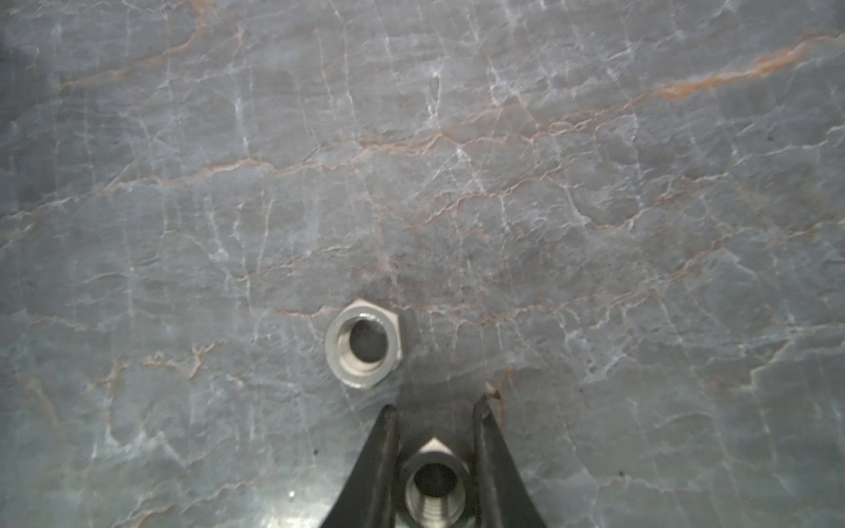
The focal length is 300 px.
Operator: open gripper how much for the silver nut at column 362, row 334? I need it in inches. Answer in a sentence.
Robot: Side to side, the width of the silver nut at column 362, row 334 is about 1.0 in.
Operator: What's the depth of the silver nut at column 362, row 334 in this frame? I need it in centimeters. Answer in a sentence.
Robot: From the lens, the silver nut at column 362, row 334 is about 10.5 cm away.
